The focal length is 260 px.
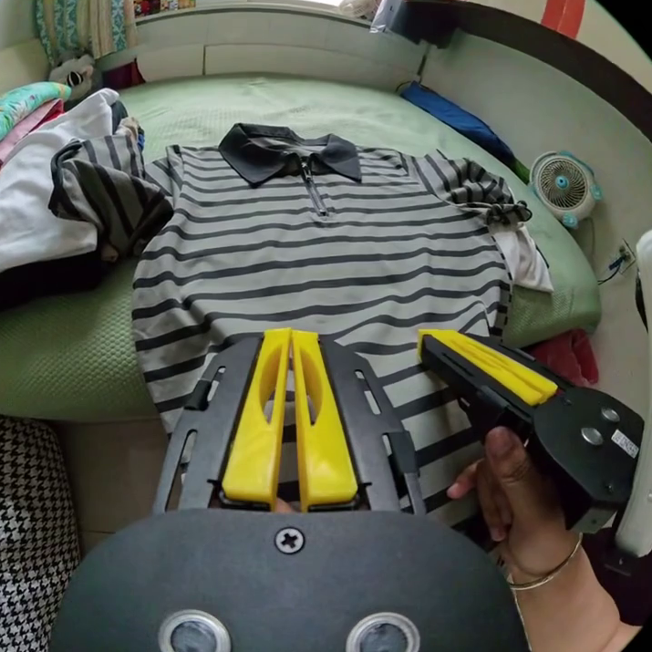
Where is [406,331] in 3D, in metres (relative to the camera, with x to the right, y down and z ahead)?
(0.089, 0.005, 0.276)

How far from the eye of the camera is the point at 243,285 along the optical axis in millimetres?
267

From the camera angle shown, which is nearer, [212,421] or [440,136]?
[212,421]

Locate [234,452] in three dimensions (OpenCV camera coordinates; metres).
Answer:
(-0.026, 0.037, 0.066)

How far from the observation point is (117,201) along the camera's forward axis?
0.21 m

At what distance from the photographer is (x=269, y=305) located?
0.862ft

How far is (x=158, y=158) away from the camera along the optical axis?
1.155 feet

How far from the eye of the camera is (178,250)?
26.2 cm

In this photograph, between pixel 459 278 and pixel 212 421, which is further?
pixel 459 278

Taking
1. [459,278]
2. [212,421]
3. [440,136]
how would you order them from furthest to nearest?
[440,136]
[459,278]
[212,421]

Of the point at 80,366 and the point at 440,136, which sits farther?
the point at 440,136

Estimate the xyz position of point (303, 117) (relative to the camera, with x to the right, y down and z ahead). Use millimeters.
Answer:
(-44, -571, 569)

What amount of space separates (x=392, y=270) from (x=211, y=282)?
8.65 inches

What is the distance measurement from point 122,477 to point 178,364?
0.60m

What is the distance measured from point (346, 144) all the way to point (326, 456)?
573 mm

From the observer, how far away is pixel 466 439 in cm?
15.8

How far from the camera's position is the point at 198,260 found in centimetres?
26.9

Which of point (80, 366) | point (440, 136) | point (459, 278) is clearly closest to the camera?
point (80, 366)

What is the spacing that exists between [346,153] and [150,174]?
363 mm

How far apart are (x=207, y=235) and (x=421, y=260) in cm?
28.0

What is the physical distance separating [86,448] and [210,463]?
82.0 centimetres

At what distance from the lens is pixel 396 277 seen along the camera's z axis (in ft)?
1.03

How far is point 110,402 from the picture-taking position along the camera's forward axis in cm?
21.5
